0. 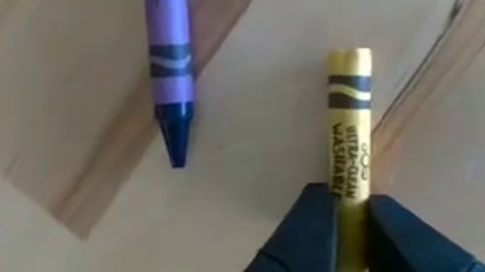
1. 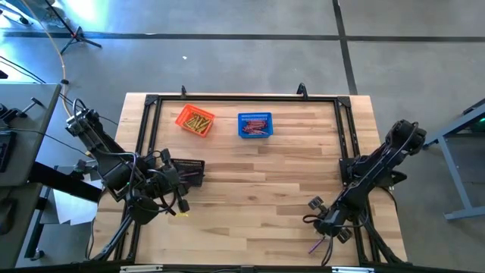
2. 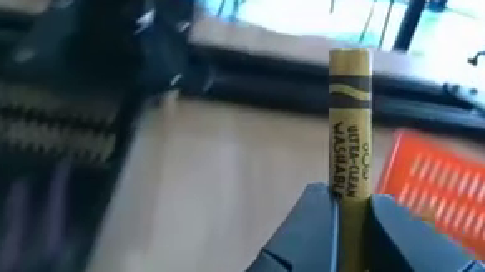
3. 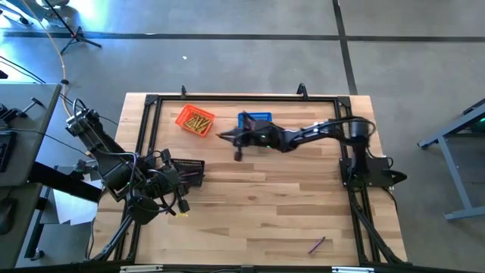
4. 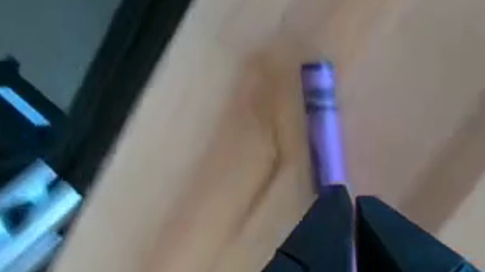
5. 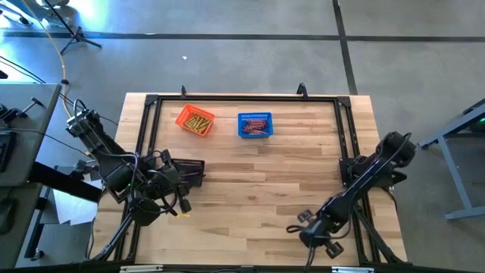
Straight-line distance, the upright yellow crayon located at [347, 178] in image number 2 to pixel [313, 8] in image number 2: 311 cm.
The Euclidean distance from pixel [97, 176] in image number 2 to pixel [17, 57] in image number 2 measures 13 cm.
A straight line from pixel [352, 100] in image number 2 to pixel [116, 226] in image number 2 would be 25 cm long.
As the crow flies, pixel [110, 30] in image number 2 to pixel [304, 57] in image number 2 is 22 cm.
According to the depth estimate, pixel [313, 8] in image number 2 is 309 cm from the camera.
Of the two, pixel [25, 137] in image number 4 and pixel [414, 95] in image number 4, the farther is pixel [25, 137] in image number 4.
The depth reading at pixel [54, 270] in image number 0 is 11 cm.
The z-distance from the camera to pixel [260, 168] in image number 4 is 16 cm.
